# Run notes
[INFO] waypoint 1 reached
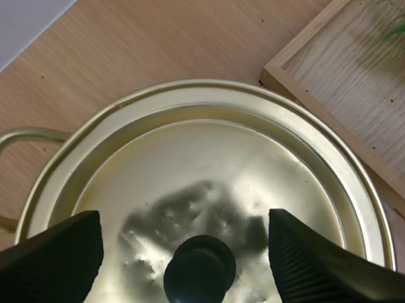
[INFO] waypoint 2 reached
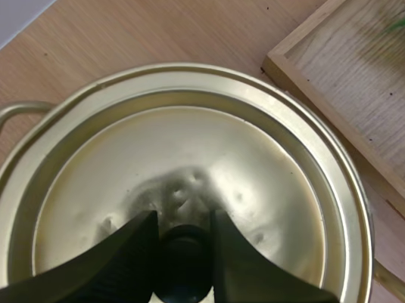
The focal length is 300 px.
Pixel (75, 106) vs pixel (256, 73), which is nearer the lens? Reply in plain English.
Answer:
Pixel (75, 106) is nearer the lens.
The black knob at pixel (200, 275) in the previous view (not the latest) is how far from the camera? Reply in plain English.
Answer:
It's about 0.105 meters away.
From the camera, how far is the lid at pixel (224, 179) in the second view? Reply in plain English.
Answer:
Its depth is about 0.139 meters.
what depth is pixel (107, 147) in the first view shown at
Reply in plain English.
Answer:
I'd estimate 0.141 meters.
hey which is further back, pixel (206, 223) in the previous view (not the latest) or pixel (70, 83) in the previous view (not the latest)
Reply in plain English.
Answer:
Farther: pixel (70, 83) in the previous view (not the latest)
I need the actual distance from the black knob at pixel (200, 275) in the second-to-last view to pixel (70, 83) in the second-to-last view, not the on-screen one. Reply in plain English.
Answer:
0.180 meters
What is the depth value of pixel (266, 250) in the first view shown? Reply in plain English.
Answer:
Approximately 0.128 meters.
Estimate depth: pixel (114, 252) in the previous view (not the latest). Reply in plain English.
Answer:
Roughly 0.137 meters.
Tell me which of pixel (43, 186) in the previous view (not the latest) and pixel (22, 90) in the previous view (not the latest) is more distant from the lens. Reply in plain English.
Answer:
Pixel (22, 90) in the previous view (not the latest).
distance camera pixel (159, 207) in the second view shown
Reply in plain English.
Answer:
About 0.139 meters from the camera.
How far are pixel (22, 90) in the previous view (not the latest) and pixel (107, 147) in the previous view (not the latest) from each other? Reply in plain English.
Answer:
About 0.132 meters apart.
